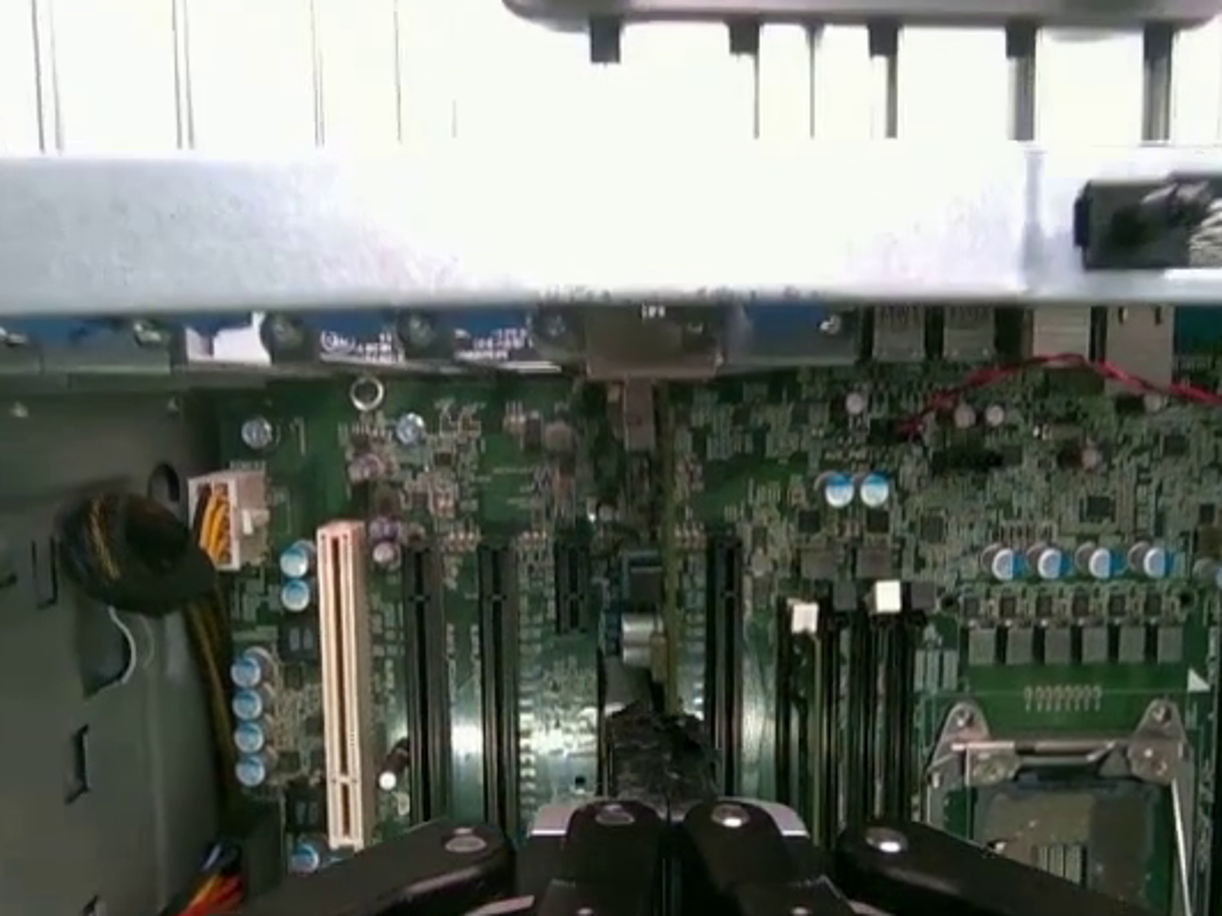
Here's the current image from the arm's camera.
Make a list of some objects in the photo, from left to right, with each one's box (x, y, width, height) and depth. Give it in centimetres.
1. black cable bundle: [58, 493, 158, 124]; 18.9 cm
2. blue silver capacitor: [230, 688, 37, 35]; 24.3 cm
3. blue silver capacitor: [230, 647, 44, 41]; 24.2 cm
4. blue silver capacitor: [232, 720, 35, 35]; 24.3 cm
5. blue silver capacitor: [235, 755, 32, 32]; 24.3 cm
6. blue silver capacitor: [278, 580, 35, 32]; 24.1 cm
7. blue silver capacitor: [278, 539, 37, 41]; 24.1 cm
8. white expansion slot: [315, 520, 60, 329]; 23.6 cm
9. black memory slot: [403, 545, 48, 279]; 24.6 cm
10. black memory slot: [476, 543, 44, 292]; 24.4 cm
11. black memory slot: [704, 534, 39, 260]; 24.7 cm
12. black memory slot: [773, 598, 23, 208]; 24.9 cm
13. black memory slot: [845, 612, 34, 214]; 24.8 cm
14. blue silver capacitor: [858, 472, 35, 37]; 24.1 cm
15. black memory slot: [879, 619, 35, 200]; 24.6 cm

